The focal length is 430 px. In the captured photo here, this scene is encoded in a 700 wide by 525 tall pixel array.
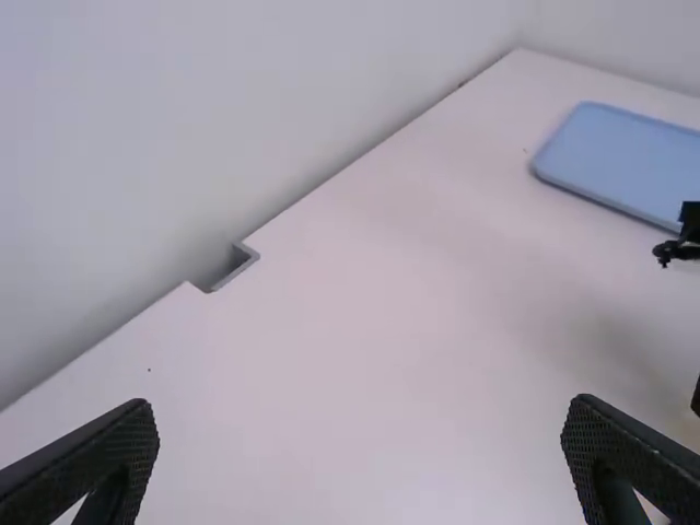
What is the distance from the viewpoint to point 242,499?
0.27m

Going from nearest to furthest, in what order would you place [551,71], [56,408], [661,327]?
[56,408], [661,327], [551,71]

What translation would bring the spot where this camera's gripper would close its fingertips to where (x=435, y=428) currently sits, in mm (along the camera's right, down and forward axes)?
(55, 84, 217)

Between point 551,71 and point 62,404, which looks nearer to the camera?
point 62,404

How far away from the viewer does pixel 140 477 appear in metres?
0.09

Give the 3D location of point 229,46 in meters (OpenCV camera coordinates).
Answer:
(-0.104, -0.176, 0.339)

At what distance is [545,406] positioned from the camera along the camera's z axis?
0.33 m

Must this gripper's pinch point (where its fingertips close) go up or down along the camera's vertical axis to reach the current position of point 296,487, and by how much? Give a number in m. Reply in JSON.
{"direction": "down", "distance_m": 0.110}

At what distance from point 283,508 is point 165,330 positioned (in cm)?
17.4

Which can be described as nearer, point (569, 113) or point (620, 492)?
point (620, 492)

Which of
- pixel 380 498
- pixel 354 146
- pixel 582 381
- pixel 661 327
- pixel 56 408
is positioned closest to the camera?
pixel 380 498

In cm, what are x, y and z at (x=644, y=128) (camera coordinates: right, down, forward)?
(43.5, -21.1, 64.4)

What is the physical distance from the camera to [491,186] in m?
0.53

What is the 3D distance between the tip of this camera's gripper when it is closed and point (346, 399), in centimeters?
23.8

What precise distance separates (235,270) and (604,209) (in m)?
0.43

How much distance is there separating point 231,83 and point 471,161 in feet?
1.08

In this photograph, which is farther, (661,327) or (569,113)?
(569,113)

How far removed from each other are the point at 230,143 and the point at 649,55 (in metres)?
0.77

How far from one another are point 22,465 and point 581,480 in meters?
0.10

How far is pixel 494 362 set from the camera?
1.159ft

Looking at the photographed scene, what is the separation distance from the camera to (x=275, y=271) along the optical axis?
1.342 ft

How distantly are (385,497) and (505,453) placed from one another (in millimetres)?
92

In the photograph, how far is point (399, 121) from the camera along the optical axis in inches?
24.89

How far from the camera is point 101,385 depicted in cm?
31.9

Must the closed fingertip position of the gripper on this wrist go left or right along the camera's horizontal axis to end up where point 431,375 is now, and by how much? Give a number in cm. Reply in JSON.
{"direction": "right", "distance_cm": 5.7}

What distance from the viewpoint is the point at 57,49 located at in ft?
0.81

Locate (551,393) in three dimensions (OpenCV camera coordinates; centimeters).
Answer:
(15.3, 10.0, 33.7)
